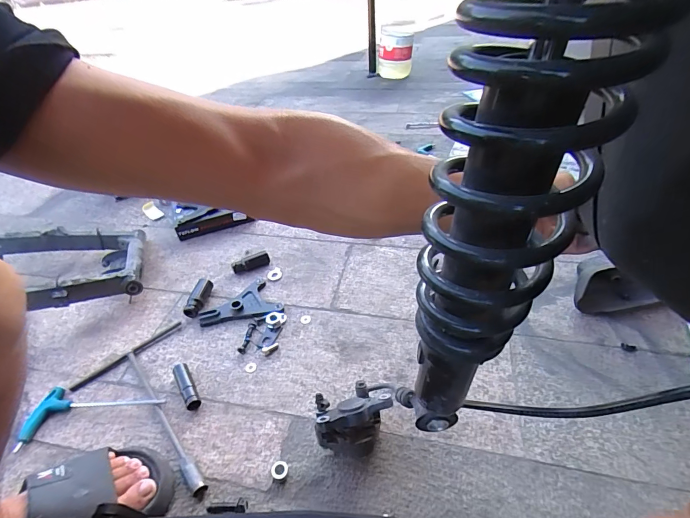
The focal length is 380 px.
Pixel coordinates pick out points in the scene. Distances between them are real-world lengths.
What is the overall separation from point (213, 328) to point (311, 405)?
0.232 metres

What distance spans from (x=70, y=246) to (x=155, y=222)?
18.2 centimetres

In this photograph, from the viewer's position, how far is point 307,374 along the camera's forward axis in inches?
22.80

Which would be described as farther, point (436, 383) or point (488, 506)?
point (488, 506)

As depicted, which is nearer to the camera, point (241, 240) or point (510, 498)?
point (510, 498)

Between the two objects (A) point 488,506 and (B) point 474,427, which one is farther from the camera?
(B) point 474,427

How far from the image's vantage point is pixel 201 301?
0.677 m

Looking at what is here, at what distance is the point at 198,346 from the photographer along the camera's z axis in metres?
0.628

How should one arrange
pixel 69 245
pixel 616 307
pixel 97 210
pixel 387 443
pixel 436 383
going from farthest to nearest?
pixel 97 210 > pixel 69 245 > pixel 616 307 > pixel 387 443 > pixel 436 383

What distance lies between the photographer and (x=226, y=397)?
556 millimetres

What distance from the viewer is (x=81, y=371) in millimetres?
604

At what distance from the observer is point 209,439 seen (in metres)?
0.510

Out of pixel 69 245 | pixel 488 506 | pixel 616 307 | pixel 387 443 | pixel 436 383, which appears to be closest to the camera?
pixel 436 383

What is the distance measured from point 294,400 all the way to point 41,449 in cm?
34.7

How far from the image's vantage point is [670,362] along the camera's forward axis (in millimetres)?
547

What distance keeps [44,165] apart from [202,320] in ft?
1.583

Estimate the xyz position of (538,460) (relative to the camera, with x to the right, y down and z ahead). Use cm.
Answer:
(23.9, 24.8, 46.4)

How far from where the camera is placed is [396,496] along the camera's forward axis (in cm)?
44.5

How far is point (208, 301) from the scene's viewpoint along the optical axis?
27.75 inches

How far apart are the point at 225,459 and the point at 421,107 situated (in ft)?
4.279

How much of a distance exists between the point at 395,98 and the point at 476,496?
4.486 feet

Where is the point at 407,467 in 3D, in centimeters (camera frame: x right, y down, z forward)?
(7.7, 26.0, 46.8)

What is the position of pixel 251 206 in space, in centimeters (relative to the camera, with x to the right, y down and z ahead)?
(-6.8, -3.8, 27.3)
